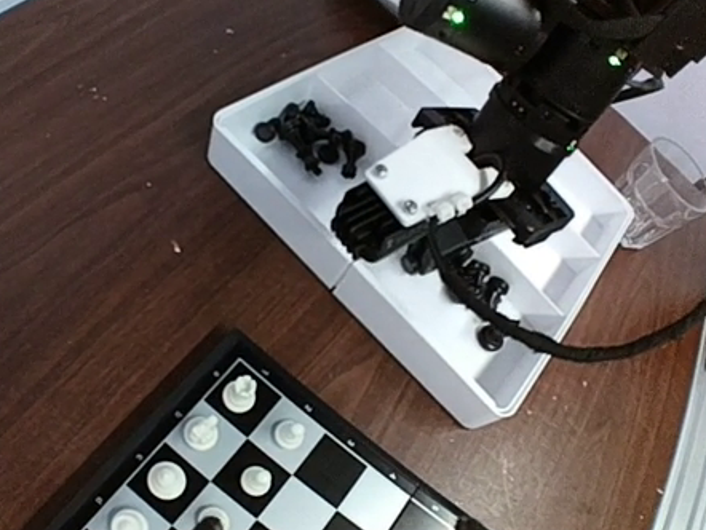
* **the point at (345, 356) distance to camera:** 33.6 cm
* **the point at (567, 74) camera depth:** 24.2 cm
* **closest between the point at (484, 435) and the point at (705, 417):** The point at (484, 435)
* **camera depth of the point at (440, 492):** 31.4 cm
* **the point at (342, 185) or the point at (158, 251) farther away:** The point at (342, 185)
* **the point at (567, 74) to the point at (158, 251) straight line:** 25.9 cm
